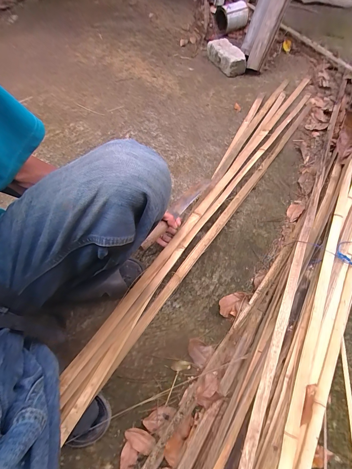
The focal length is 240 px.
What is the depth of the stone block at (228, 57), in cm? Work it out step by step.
Edges: (209, 41), (244, 73)
Actual span ≈ 21.3 cm
Span in the image = √((244 − 209)² + (73 − 41)²) = 47 px
Distance = focal length × actual span ÷ span in the image = 240 × 21.3 ÷ 47 = 108.8 cm
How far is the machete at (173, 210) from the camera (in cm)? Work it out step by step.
Edges: (205, 179), (140, 248)
Actual span ≈ 24.4 cm
Span in the image = √((205 − 140)² + (248 − 179)²) = 95 px
Distance = focal length × actual span ÷ span in the image = 240 × 24.4 ÷ 95 = 61.6 cm
